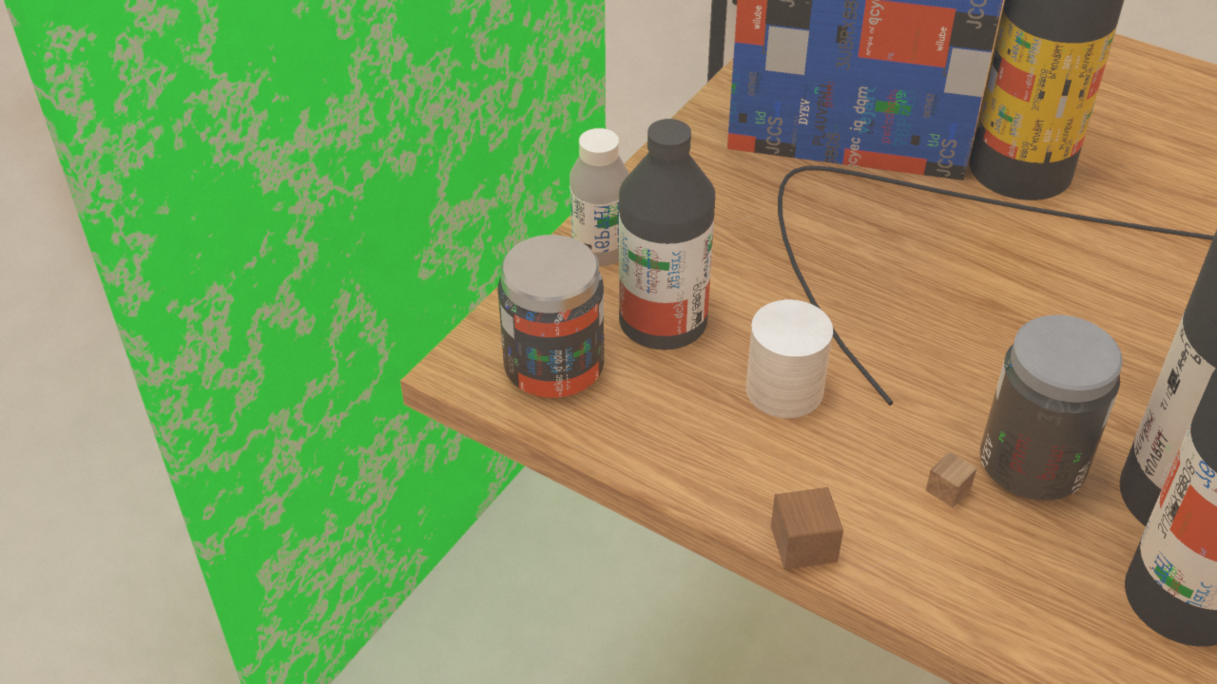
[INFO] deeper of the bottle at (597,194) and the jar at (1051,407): bottle
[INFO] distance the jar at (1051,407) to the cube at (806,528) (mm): 173
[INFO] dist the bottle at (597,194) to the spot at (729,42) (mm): 1838
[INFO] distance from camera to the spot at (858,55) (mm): 1158
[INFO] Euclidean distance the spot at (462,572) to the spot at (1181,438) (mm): 1212
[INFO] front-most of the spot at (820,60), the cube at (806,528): cube at (806,528)
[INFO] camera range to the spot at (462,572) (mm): 1942
